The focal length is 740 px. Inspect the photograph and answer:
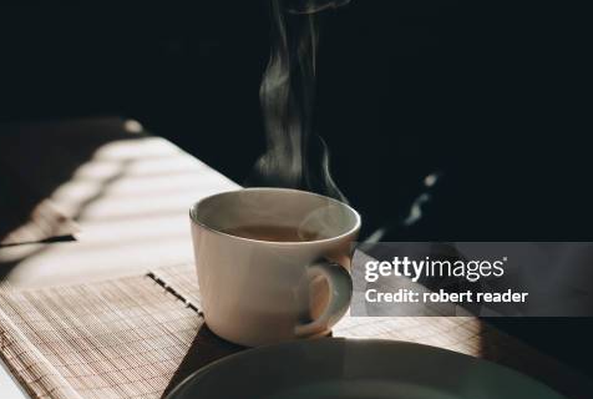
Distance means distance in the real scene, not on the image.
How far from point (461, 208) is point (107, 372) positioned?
83cm

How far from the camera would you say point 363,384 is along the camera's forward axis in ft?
1.29

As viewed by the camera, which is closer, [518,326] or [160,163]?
[160,163]

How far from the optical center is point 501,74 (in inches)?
98.3

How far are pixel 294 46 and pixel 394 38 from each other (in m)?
2.32

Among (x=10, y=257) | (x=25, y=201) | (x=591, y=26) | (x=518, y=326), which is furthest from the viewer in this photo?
(x=591, y=26)

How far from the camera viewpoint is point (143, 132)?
1.03 meters

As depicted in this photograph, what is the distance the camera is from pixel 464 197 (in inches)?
46.8

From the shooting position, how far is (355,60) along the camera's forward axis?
279 cm

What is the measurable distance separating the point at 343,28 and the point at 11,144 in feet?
6.56

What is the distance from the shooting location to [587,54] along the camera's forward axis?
1780mm

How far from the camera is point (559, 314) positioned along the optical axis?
1060 mm

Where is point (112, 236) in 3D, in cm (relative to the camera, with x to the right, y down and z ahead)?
(-16, 3, 66)

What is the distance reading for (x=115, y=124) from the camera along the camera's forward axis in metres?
1.06

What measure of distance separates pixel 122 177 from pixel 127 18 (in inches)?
76.9

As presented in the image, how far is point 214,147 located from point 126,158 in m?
1.78

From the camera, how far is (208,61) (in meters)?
2.77

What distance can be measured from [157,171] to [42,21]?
1.81m

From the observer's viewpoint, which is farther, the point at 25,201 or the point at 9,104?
the point at 9,104

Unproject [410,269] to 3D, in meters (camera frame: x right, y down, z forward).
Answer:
(0.10, 0.06, 0.67)

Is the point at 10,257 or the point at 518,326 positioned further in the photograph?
the point at 518,326

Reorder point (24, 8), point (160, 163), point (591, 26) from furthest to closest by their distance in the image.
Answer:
point (24, 8)
point (591, 26)
point (160, 163)

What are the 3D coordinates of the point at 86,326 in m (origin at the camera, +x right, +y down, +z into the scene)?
(-0.14, 0.08, 0.48)
